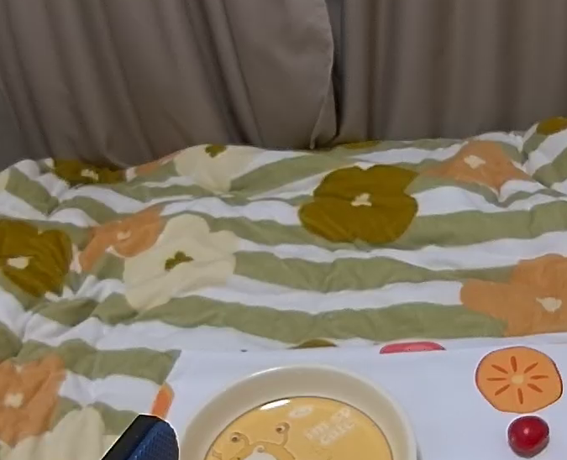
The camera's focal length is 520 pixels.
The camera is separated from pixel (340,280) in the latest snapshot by 0.914 m.
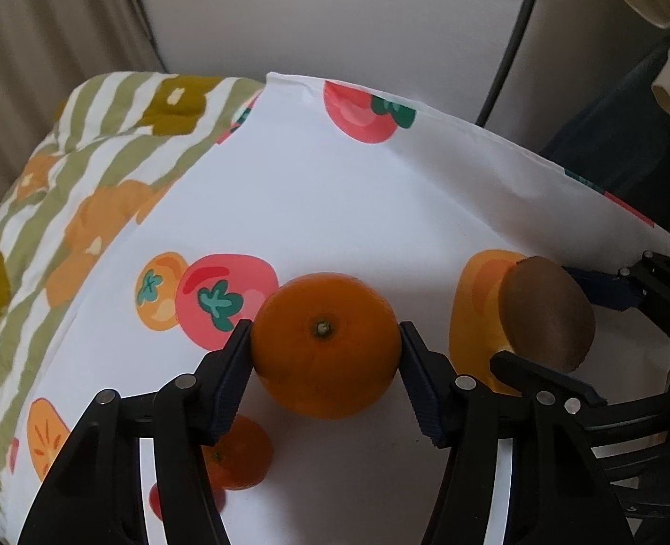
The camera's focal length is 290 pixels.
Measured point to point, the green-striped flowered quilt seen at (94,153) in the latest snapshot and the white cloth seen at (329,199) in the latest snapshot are 0.574 m apart.
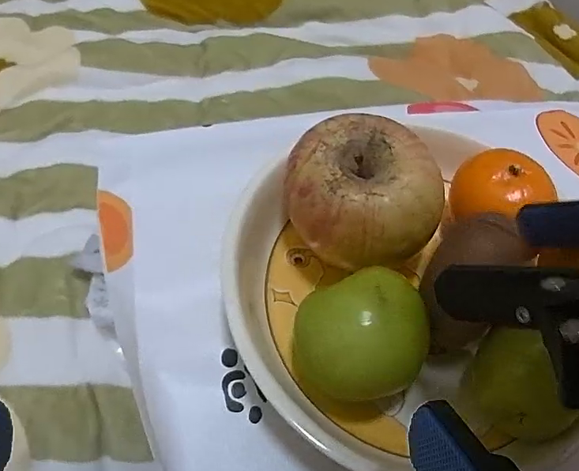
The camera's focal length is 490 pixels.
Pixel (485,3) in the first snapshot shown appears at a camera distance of 1.197 m.
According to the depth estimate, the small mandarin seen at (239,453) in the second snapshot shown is 0.094 m from the camera.
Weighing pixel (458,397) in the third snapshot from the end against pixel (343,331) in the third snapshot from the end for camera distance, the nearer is pixel (458,397) in the third snapshot from the end.
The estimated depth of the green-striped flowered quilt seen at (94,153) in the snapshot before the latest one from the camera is 0.400 m.
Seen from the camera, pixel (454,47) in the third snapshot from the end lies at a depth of 1.290 m.
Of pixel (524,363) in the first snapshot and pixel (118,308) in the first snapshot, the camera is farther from pixel (118,308) in the first snapshot.
